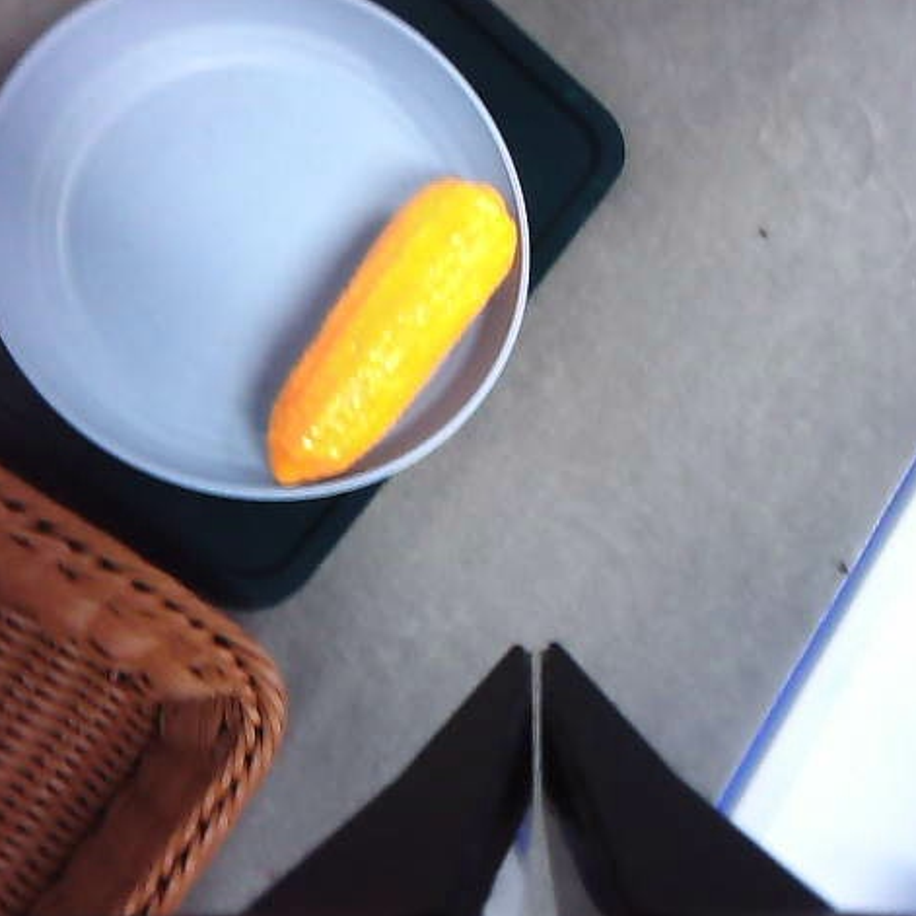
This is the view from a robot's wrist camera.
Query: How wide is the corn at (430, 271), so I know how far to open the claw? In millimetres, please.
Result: 45 millimetres
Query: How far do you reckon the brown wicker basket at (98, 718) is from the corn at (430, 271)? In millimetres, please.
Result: 202 millimetres
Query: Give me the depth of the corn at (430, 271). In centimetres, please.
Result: 33.1 centimetres
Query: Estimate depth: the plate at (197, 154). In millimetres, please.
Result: 358 millimetres
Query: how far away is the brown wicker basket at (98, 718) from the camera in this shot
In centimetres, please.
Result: 31.8 centimetres
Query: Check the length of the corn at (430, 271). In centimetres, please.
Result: 14.0 centimetres
